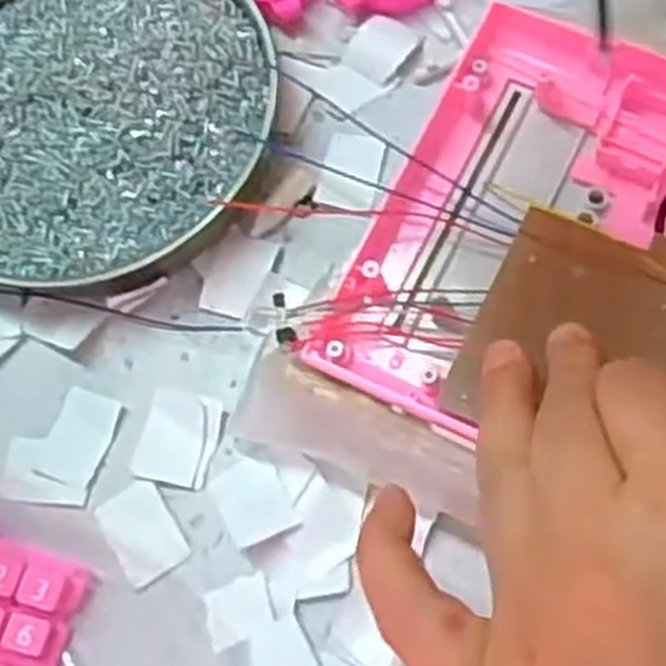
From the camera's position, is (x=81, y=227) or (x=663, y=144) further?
(x=81, y=227)

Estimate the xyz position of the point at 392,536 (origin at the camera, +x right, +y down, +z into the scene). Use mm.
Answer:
(14, 48, 237)

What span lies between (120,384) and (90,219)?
58mm

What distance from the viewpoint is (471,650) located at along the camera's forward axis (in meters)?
0.22

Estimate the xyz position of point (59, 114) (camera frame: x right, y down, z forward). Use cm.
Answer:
(-9.6, -7.8, 35.8)

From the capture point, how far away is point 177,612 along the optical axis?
1.013 feet

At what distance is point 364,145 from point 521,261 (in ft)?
0.30

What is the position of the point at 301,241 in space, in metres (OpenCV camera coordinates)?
(-0.011, -0.032, 0.342)

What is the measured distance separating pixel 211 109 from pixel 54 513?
144mm

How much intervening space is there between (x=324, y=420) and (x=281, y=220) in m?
0.08

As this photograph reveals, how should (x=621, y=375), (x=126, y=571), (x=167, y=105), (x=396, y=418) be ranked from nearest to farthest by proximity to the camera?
(x=621, y=375) → (x=396, y=418) → (x=126, y=571) → (x=167, y=105)

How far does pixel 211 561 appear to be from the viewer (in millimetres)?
314

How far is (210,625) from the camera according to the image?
0.30 metres

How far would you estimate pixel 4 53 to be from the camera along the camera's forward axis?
0.36m

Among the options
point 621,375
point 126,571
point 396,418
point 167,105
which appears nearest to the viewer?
point 621,375

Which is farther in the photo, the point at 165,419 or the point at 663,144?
the point at 165,419

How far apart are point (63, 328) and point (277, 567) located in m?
0.11

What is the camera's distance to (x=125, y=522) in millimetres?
321

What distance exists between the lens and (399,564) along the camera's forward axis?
0.23m

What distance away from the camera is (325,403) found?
11.52 inches

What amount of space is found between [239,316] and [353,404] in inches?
2.65

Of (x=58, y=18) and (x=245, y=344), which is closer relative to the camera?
(x=245, y=344)

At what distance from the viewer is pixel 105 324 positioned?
34.0cm
